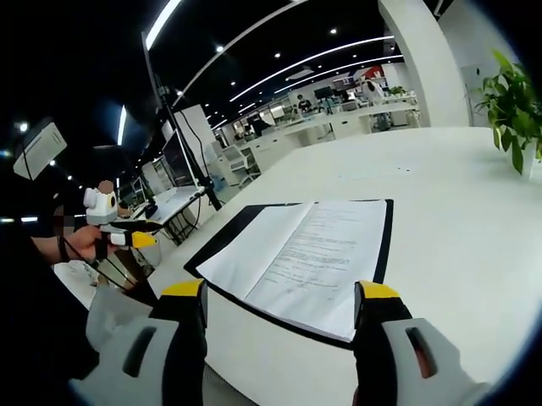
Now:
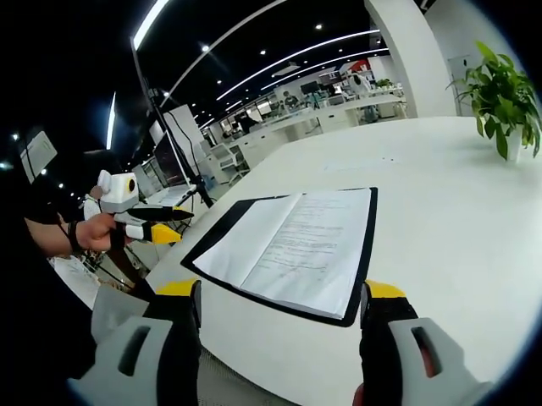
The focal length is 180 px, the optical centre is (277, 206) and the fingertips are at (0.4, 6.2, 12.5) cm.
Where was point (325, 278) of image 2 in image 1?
[337, 297]
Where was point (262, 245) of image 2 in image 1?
[270, 255]
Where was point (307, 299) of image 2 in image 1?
[316, 320]
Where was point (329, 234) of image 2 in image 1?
[341, 249]
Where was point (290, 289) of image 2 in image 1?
[297, 307]
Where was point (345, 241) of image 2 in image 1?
[358, 257]
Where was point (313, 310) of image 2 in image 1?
[321, 332]
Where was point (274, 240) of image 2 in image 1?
[283, 252]
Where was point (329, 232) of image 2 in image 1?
[341, 246]
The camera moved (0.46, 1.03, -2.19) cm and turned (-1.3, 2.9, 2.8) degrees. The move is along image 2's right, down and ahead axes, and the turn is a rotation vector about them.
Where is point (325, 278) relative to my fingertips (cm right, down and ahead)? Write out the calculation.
Same point in image 1: (337, 297)
Lens distortion: too large to triangulate
Depth ~ 23.8 cm
Right of the camera ~ 7.0 cm
Down from the camera ~ 10.4 cm
Offset = (right, down, depth) - fingertips = (7.0, 10.4, 23.8) - (0.4, 6.2, 12.5) = (6.6, 4.2, 11.3) cm
Between the fingers? no
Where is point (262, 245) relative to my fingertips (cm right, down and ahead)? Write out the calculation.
Same point in image 1: (270, 255)
Lens distortion: small
Corrected for the turn = (270, 255) rotated by (1.3, -2.9, -2.8) degrees = (263, 251)
Disparity in y = 251 - 245 = 6 px, too small to triangulate
Depth ~ 37.5 cm
Right of the camera ~ -3.3 cm
Down from the camera ~ 8.3 cm
Offset = (right, down, depth) - fingertips = (-3.3, 8.3, 37.5) - (0.4, 6.2, 12.5) = (-3.7, 2.1, 25.0) cm
Between the fingers? no
